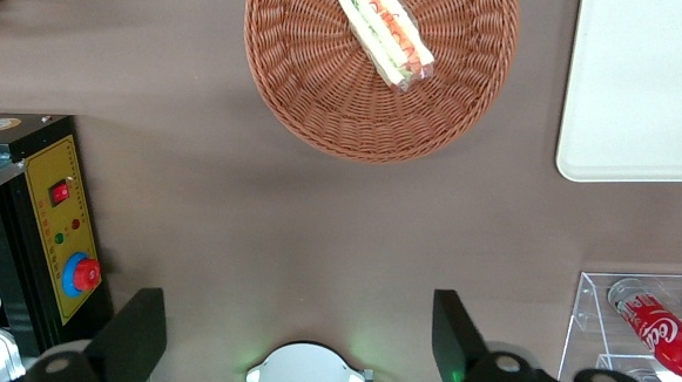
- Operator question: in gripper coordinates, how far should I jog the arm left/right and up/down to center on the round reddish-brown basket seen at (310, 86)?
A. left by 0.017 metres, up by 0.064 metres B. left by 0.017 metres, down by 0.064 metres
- A
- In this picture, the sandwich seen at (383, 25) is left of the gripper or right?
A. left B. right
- B
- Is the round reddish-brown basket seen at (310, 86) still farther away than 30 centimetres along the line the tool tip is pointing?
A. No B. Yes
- B
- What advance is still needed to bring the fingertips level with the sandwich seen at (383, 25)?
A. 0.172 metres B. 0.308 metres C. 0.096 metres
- B
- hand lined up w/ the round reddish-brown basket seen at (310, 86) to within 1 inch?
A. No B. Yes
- A
